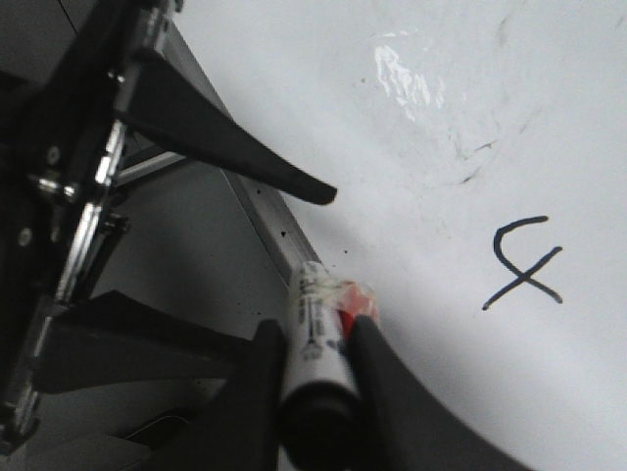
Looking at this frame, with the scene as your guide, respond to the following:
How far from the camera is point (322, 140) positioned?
27.3 cm

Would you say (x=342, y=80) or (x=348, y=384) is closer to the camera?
(x=348, y=384)

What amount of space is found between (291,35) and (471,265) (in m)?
0.171

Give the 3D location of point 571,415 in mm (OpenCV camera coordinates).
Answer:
(103, 77, 195)

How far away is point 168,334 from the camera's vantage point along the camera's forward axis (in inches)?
5.68

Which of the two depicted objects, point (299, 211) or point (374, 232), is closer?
point (374, 232)

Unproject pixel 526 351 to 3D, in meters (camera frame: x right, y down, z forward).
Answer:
(0.089, 0.054, 0.206)

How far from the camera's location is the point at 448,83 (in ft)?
0.748

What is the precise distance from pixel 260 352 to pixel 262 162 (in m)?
0.070

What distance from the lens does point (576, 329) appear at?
0.638 ft

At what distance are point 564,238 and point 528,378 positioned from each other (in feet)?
0.199

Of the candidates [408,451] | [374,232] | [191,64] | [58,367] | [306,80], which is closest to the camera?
[408,451]

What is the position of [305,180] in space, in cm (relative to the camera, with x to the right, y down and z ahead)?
(-0.4, -1.4, 15.2)

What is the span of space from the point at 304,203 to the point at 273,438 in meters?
0.209

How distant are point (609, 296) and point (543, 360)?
0.122ft

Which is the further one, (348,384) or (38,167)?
(38,167)

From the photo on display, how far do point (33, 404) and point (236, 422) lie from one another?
0.110 metres

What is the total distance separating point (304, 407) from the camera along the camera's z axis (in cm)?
8.1

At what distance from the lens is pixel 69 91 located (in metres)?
0.138

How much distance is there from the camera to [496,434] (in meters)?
0.213

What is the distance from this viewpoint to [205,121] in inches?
5.65

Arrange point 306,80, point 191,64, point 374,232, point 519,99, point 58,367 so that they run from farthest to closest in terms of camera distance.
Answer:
1. point 191,64
2. point 306,80
3. point 374,232
4. point 519,99
5. point 58,367

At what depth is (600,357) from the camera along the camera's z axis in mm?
190
